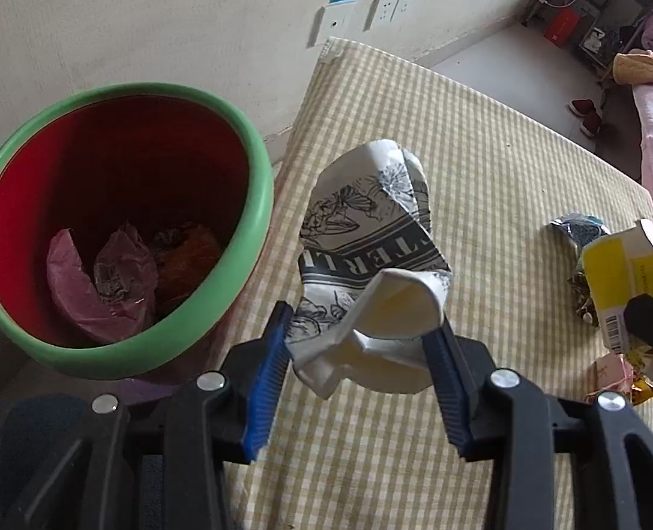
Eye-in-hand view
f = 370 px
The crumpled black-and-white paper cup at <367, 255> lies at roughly 120 millimeters from the camera.
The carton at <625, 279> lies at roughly 125 millimeters from the camera.
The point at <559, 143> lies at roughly 407 millimeters from the camera.
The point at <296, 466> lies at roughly 203 millimeters from the camera.
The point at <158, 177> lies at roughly 350 millimeters from the camera.
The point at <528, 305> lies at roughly 289 millimeters from the camera.
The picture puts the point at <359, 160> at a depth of 118 millimeters.
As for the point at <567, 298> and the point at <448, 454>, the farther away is the point at <567, 298>.
